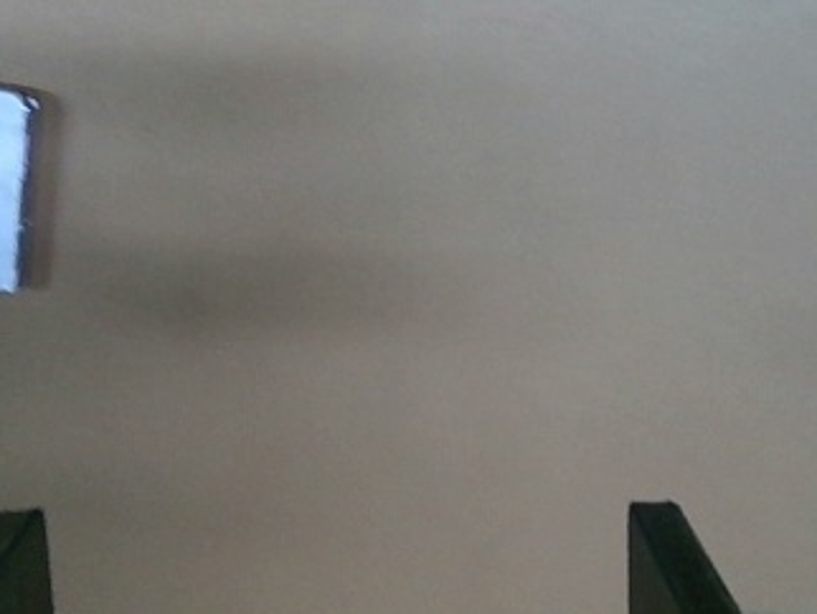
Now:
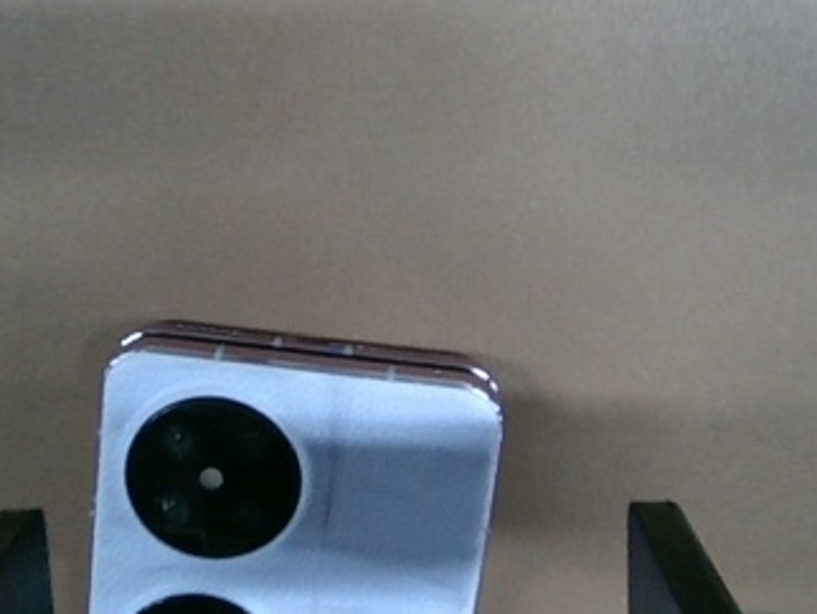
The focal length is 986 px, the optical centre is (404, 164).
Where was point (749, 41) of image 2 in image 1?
out of view
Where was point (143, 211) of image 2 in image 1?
out of view
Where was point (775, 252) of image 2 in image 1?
[165, 42]
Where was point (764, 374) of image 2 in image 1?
[164, 102]
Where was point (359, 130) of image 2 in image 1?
out of view
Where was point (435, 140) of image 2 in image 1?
out of view
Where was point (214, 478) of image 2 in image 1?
out of view
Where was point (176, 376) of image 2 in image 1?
out of view
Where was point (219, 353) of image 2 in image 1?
out of view
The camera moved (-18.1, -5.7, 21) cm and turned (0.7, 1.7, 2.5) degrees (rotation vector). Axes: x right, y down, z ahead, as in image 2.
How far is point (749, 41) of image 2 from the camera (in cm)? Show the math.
In image 1: out of view, so can't triangulate
Depth ≈ 18.0 cm
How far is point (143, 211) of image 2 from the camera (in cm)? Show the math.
In image 1: out of view, so can't triangulate
Depth ≈ 18.6 cm
